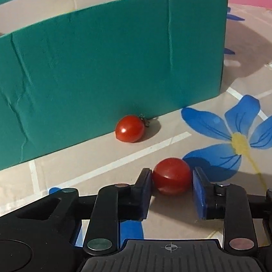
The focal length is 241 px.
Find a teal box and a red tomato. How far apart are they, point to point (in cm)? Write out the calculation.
Teal box: at (67, 78), depth ≈ 15.0 cm
Red tomato: at (171, 176), depth ≈ 13.6 cm
Gap in the image plane ≈ 9.2 cm
Depth gap = 15.0 - 13.6 = 1.4 cm
Distance = √(gap in the image plane² + depth gap²) = √(9.2² + 1.4²) = 9.3 cm
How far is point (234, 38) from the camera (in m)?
0.329
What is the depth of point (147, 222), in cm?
14.6
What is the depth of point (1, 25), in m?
0.260
